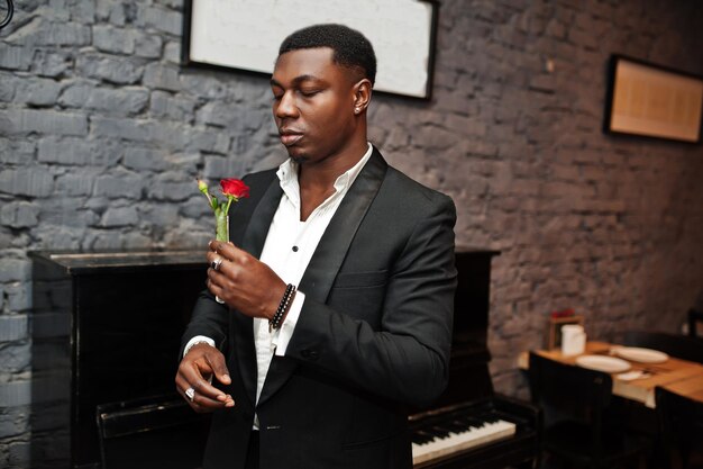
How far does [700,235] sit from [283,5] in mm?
3949

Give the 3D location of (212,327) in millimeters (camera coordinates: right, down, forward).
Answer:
(-347, 233, 1634)

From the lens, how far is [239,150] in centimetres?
267

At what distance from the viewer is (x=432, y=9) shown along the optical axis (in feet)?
10.4

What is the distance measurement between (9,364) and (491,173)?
250 centimetres

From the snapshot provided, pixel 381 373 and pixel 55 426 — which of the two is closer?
pixel 381 373

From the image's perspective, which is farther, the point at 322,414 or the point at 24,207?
the point at 24,207

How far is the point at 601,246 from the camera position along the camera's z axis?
14.1 ft

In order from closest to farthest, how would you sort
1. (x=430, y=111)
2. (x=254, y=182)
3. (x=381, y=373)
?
(x=381, y=373) → (x=254, y=182) → (x=430, y=111)

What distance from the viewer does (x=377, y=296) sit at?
56.7 inches

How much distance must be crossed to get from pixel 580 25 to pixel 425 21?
53.1 inches

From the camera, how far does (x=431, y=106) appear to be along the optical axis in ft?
10.8

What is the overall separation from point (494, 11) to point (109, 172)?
2.23 m

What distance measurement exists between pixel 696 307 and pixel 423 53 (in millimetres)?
3348

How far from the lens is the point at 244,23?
2592 mm

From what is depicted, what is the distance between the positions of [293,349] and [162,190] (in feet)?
4.57

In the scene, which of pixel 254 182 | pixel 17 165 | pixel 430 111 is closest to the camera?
pixel 254 182

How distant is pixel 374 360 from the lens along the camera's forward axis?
4.32ft

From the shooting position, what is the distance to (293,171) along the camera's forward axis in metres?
1.64

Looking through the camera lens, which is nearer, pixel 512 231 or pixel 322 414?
pixel 322 414

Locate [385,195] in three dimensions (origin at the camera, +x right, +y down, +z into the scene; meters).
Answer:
(0.08, -0.09, 1.51)

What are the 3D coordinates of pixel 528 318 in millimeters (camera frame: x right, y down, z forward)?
(1046, 498, 3863)

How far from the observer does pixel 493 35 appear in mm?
3525
